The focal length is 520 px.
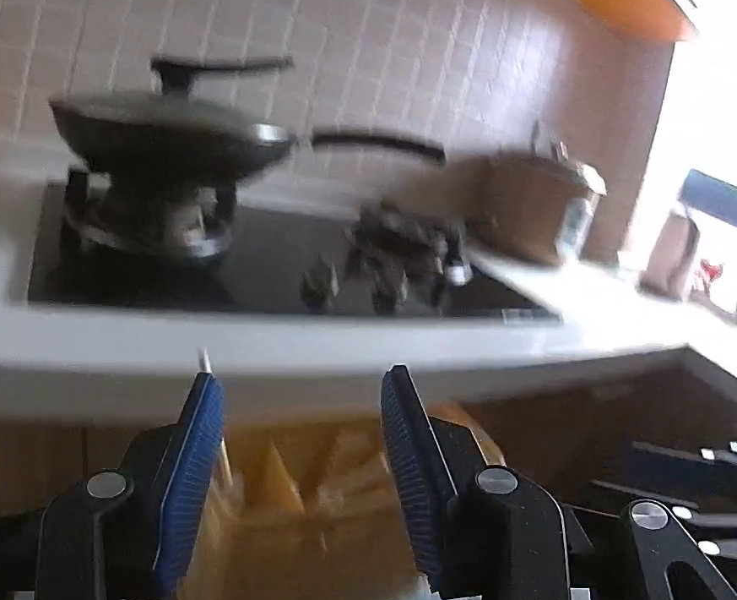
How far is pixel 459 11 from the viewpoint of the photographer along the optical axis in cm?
102.6

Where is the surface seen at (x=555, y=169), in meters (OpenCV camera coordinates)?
(0.412, -0.274, 1.057)

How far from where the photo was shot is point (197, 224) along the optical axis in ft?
2.081

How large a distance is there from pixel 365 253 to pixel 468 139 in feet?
1.842

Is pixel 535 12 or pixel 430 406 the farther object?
pixel 535 12

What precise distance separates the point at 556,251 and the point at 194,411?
3.665 feet

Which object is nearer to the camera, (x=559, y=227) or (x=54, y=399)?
(x=54, y=399)

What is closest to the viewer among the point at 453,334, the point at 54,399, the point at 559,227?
the point at 54,399

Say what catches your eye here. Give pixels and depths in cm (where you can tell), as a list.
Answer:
- basket (306, 526): 24.5 cm
- chopstick (224, 462)

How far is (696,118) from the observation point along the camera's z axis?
137.8 cm

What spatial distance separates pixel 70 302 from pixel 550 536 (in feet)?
1.422

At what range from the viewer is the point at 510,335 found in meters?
0.661

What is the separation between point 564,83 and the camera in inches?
50.63

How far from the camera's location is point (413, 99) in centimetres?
106.5

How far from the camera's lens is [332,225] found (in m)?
0.903

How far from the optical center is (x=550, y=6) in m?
1.151

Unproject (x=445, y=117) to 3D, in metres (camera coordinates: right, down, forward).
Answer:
(0.183, -0.412, 1.131)
